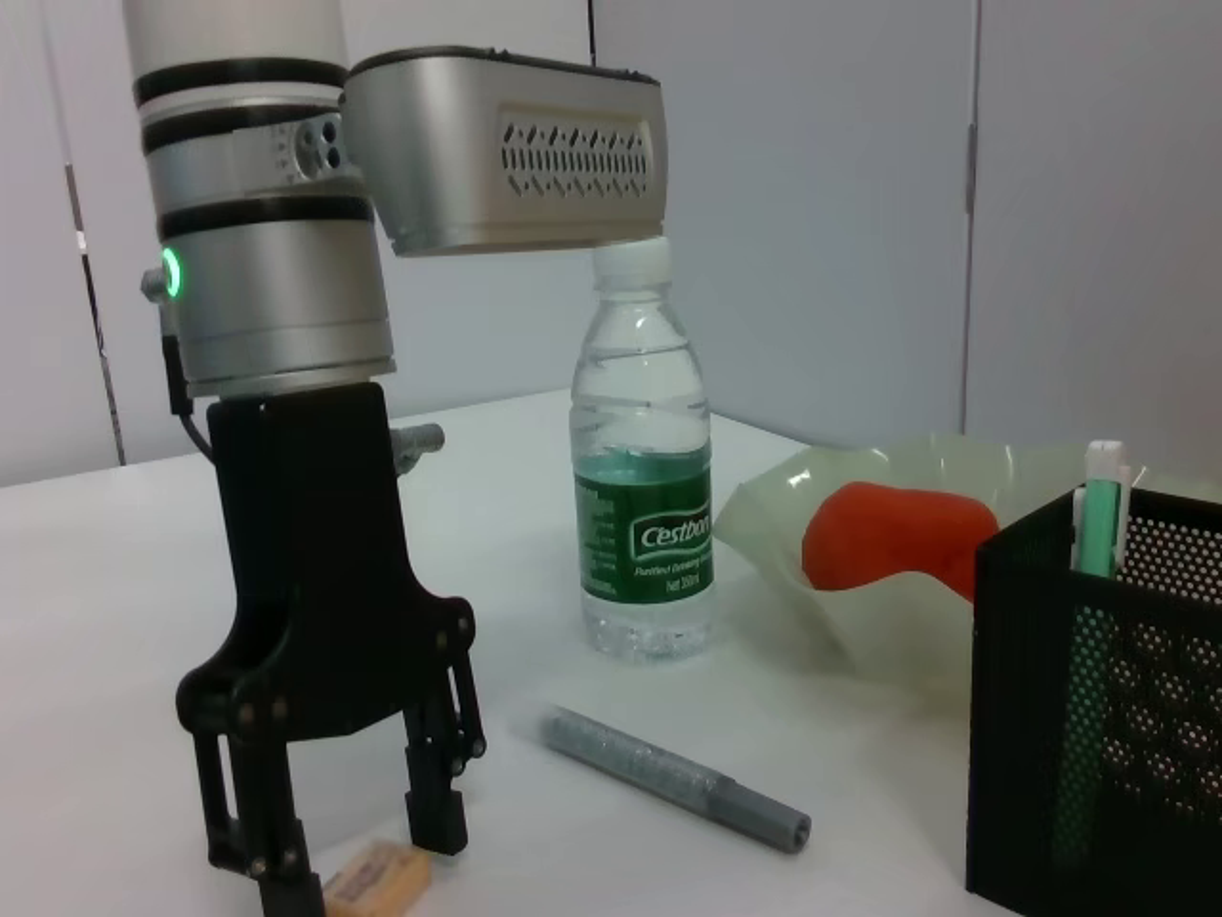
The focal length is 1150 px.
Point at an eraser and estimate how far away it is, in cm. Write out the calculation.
Location: (379, 875)
Edge pixels: (331, 878), (430, 878)
Size in the image = 430 - 331 = 99 px
Actual size ≈ 2.9 cm
Depth = focal length · actual size / size in the image = 1150 · 2.9 / 99 = 33.7 cm
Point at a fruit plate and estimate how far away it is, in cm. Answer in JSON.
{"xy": [883, 625], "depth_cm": 43.8}
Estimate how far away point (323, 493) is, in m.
0.299
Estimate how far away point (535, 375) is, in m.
1.002
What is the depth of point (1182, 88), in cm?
53.1
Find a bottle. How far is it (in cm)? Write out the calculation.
Location: (644, 469)
Edge pixels: (571, 453), (712, 445)
Size in the image = √((712 - 571)² + (453 - 445)²) = 141 px
Actual size ≈ 5.9 cm
Depth = focal length · actual size / size in the image = 1150 · 5.9 / 141 = 48.1 cm
